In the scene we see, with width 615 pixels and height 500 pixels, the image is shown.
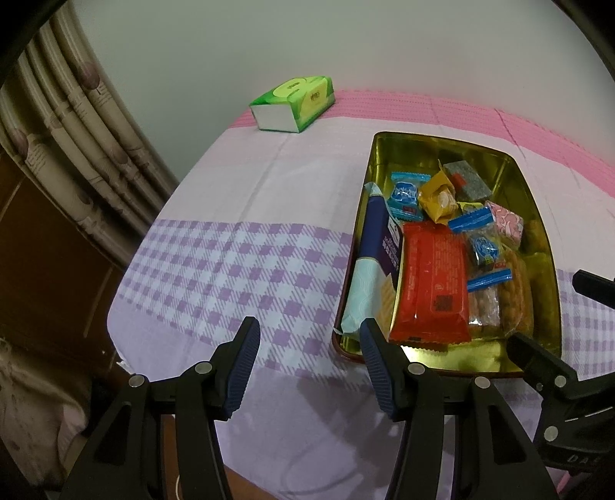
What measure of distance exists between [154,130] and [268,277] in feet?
2.779

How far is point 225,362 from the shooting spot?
79 millimetres

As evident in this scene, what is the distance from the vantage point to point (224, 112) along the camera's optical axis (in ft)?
1.789

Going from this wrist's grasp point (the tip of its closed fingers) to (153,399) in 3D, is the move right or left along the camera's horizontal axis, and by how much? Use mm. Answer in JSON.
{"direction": "left", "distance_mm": 54}

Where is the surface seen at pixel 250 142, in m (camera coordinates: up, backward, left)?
(0.206, -0.370, 0.103)

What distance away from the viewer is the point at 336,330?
13.4cm

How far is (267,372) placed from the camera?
0.176m

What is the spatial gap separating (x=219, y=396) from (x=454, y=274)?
0.575 feet

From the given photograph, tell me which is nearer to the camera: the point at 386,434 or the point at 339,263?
the point at 386,434

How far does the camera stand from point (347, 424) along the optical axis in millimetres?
144

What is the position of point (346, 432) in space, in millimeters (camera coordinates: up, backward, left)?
(-129, -141, -29)

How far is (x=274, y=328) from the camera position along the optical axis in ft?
0.636

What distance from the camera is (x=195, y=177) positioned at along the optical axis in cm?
35.7

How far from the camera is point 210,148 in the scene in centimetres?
40.1

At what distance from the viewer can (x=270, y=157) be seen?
329 millimetres

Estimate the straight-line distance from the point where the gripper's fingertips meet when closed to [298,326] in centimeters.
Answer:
6.3

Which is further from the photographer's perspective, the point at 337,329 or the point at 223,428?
the point at 223,428

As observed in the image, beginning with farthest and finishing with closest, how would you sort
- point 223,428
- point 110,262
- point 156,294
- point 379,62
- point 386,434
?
point 110,262 → point 379,62 → point 156,294 → point 223,428 → point 386,434

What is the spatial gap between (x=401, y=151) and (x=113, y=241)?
0.940m

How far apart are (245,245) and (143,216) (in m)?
0.799

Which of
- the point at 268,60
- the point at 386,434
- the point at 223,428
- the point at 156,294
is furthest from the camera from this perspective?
the point at 268,60

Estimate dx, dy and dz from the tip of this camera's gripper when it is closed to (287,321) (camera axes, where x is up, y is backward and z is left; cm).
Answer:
(-1.7, -6.4, 1.7)

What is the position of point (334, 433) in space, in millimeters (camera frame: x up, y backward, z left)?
(-129, -142, -20)

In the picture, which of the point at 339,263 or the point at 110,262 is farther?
the point at 110,262

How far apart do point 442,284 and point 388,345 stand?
10.0 cm

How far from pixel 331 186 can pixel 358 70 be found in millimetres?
338

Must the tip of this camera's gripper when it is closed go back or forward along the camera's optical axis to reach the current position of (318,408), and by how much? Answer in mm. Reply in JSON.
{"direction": "forward", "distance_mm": 24}
